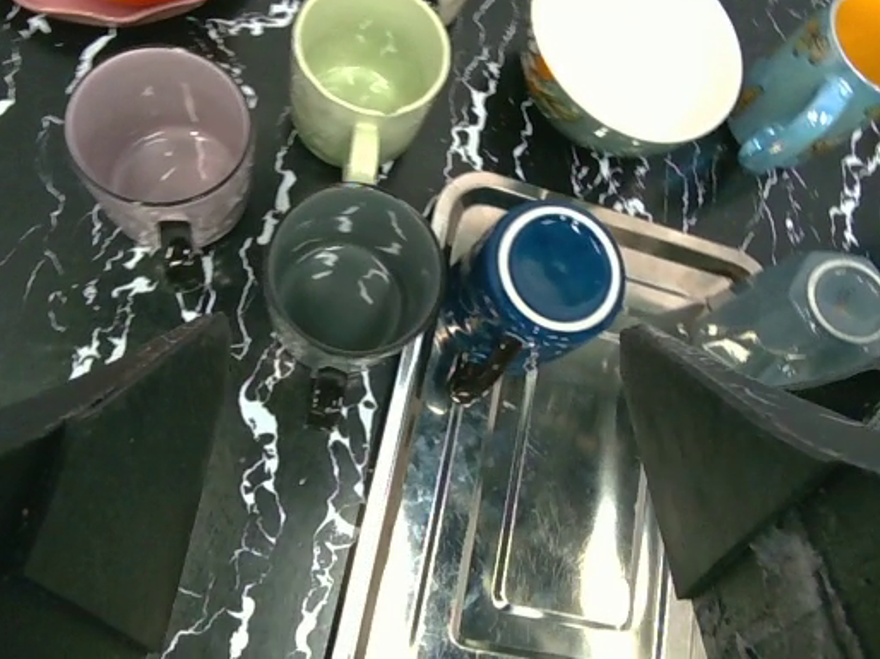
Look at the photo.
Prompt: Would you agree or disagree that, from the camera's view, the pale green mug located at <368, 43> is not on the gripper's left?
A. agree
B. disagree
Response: B

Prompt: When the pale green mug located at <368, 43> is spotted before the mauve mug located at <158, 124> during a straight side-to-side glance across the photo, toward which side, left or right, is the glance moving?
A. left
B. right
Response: A

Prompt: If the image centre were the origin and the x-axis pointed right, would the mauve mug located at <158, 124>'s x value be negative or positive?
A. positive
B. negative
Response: B

